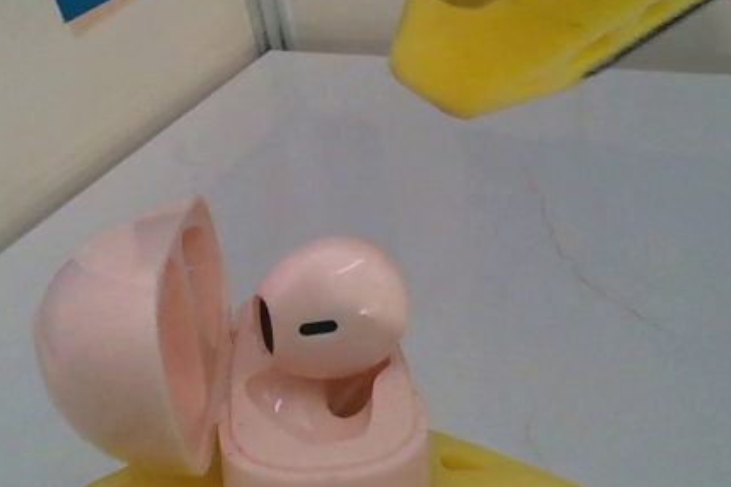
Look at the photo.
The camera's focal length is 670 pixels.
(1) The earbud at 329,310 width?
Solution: 1.6 centimetres
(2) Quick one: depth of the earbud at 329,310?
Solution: 6.7 centimetres
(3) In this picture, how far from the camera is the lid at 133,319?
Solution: 5.8 centimetres
